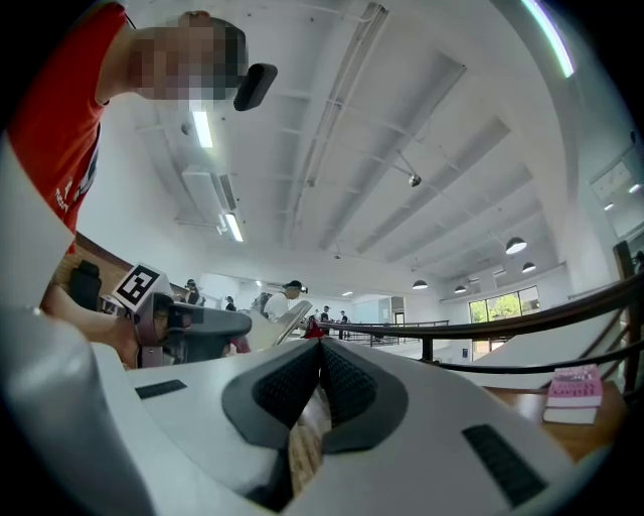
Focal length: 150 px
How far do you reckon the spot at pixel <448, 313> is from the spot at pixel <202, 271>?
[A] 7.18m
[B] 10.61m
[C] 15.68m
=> [B] 10.61m
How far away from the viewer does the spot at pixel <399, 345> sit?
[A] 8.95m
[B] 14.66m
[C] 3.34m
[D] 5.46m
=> [D] 5.46m
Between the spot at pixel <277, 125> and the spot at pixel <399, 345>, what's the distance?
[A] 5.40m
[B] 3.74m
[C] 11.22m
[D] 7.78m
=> [D] 7.78m
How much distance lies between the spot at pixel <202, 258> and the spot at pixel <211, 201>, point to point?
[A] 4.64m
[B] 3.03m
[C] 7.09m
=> [B] 3.03m
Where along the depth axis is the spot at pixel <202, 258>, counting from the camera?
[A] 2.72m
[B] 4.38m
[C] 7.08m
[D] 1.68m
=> [B] 4.38m
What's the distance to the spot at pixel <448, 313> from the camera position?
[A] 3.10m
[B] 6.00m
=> [B] 6.00m
